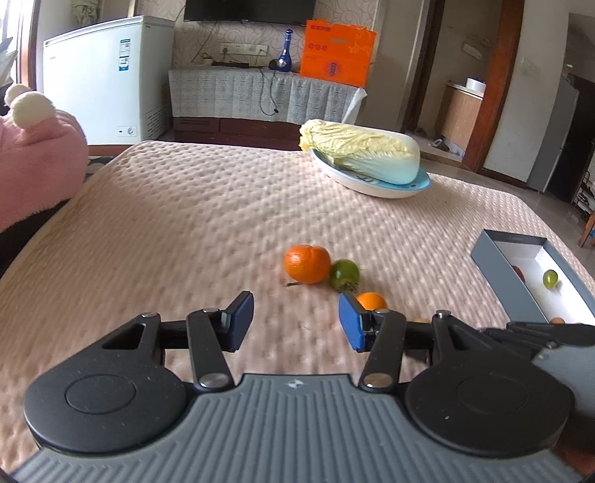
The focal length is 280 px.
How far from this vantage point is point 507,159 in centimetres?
218.8

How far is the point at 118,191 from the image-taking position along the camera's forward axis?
0.309 meters

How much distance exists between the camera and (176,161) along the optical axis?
39.4cm

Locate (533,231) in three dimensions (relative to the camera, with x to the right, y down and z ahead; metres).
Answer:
(0.490, -0.002, 0.417)

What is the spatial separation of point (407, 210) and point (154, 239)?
1.082 ft

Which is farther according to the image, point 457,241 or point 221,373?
point 457,241

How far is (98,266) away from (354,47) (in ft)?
5.389

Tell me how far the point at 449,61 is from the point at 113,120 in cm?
360.3

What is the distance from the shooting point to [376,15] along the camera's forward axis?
1.488 m

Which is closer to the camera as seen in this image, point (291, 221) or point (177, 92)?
point (291, 221)

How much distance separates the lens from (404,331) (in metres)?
0.085

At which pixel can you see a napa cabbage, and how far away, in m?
(361, 149), 0.397 m

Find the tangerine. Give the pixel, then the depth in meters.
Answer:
(307, 264), 0.225 meters

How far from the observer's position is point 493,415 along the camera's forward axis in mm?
40

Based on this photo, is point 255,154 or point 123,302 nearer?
point 123,302

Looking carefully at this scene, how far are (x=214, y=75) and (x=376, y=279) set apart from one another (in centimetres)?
162.5

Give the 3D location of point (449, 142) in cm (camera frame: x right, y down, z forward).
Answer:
(184.1, -109.0, 286.0)

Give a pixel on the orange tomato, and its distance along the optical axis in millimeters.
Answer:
(371, 300), 199 millimeters

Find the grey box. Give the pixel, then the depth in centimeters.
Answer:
(498, 268), 25.4 centimeters

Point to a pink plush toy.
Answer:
(37, 156)

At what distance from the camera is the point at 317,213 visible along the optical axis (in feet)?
1.103

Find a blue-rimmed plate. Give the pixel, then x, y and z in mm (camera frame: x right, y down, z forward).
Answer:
(372, 190), at (104, -59, 370)

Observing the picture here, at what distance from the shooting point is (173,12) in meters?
1.395
